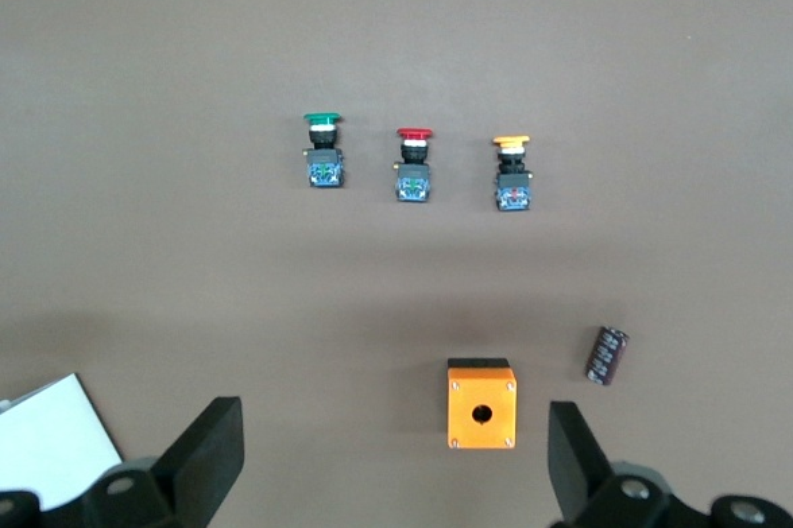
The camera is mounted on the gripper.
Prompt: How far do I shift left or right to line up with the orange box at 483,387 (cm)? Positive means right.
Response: +6.6

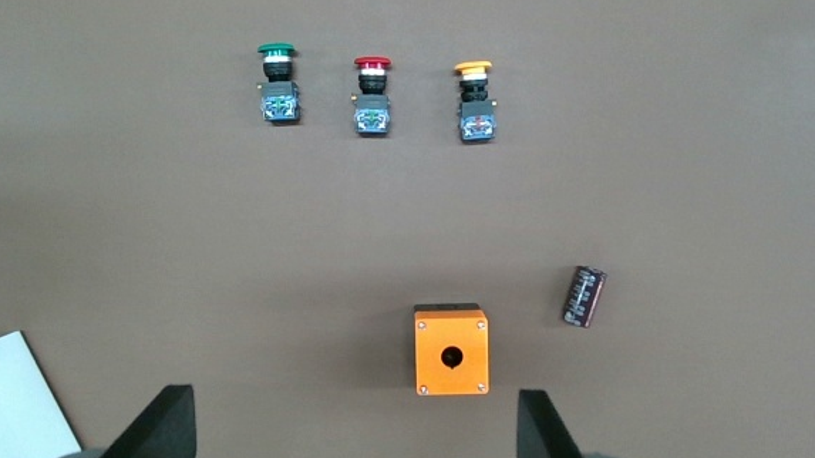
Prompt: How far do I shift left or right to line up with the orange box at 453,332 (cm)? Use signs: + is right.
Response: +6.9

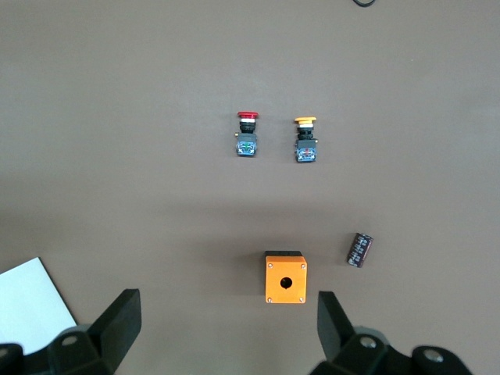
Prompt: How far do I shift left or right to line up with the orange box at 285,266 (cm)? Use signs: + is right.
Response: +7.4

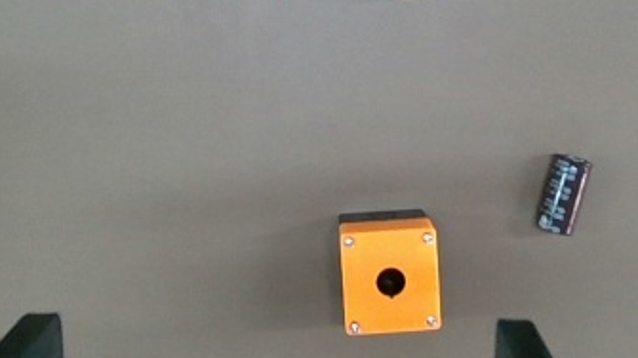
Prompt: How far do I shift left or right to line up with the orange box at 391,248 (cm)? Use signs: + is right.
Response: +5.7

